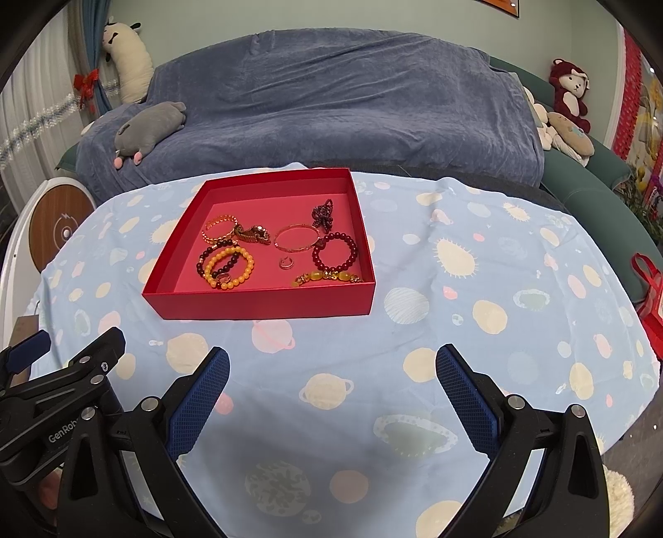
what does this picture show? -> It shows a robot gripper in front of a covered table with a red box of jewelry on it, in a room with a sofa and stuffed toys.
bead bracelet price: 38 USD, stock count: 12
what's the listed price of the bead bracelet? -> 38 USD
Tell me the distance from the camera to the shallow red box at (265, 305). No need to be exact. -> 24 centimeters
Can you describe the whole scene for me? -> A two-jawed black gripper reaches toward a table covered with a light blue patterned cloth, where an open red box holds bracelets and other jewelry. Behind it is a green sofa with a grey-blue cover draped over it and several plush toys. Curtains hang on the left side of the room.
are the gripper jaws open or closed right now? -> The jaws are open.
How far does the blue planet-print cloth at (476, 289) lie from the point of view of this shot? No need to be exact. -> 28 centimeters
